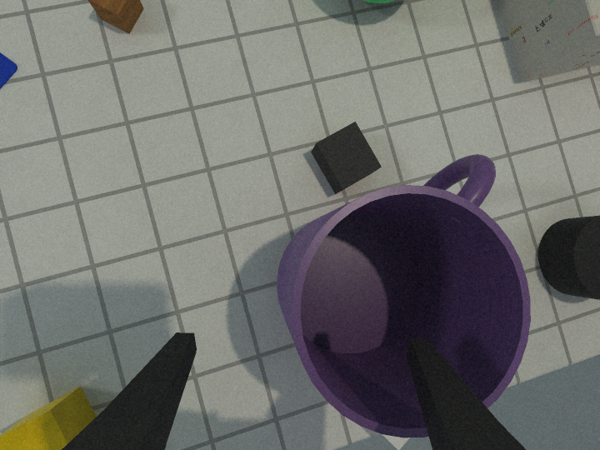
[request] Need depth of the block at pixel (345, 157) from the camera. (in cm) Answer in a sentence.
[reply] It's about 20.5 centimetres away.
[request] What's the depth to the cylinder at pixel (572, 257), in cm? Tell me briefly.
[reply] Somewhere near 21.1 centimetres.
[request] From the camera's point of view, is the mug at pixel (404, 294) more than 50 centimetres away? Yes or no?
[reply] No
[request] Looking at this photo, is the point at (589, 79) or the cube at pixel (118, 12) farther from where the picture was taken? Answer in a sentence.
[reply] The point at (589, 79), it's more distant.
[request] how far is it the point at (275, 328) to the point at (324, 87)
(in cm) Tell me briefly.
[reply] Around 14.9 centimetres.
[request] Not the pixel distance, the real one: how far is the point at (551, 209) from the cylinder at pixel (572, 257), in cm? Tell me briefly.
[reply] Somewhere around 4.1 centimetres.
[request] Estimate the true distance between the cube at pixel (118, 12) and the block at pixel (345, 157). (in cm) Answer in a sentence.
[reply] I get 14.5 centimetres.
